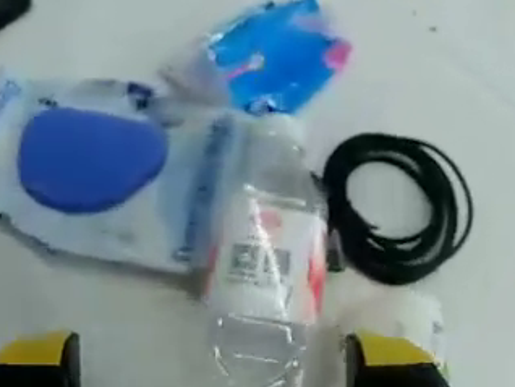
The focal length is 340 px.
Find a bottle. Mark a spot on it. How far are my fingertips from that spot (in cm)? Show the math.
Where the fingertips would meet: at (238, 328), depth: about 12.8 cm
Bottle: at (264, 267), depth: about 13.3 cm
Forward = object depth - fingertip depth = 13.3 - 12.8 = 0.5 cm
Right of the fingertips: about 1.1 cm
Down from the fingertips: about -2.4 cm
Distance = sqrt(forward^2 + right^2 + down^2) = sqrt(0.5^2 + 1.1^2 + (-2.4)^2) = 2.7 cm
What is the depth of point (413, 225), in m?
0.20
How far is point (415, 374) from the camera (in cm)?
6.5
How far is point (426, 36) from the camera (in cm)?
30.1
